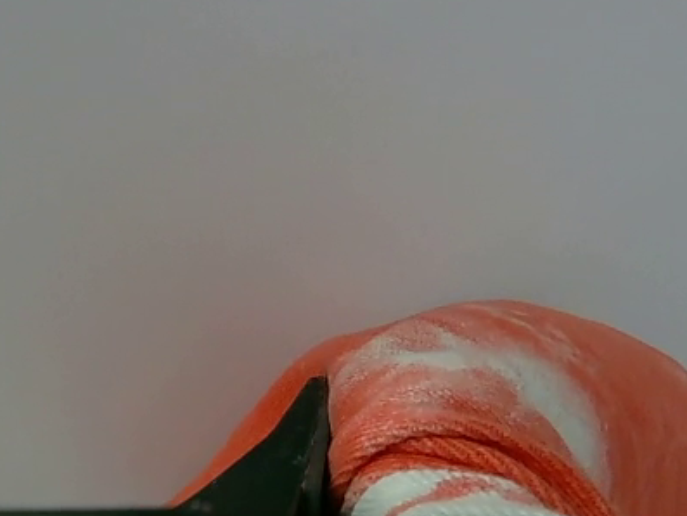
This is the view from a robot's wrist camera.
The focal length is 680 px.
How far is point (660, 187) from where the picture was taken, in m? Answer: 0.338 metres
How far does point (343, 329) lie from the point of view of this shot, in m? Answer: 0.267 metres
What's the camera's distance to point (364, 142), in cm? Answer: 25.6 centimetres
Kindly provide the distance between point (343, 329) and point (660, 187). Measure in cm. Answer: 18.4 centimetres
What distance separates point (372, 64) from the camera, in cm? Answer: 25.3 centimetres
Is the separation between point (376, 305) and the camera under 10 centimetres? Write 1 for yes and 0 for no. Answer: 0
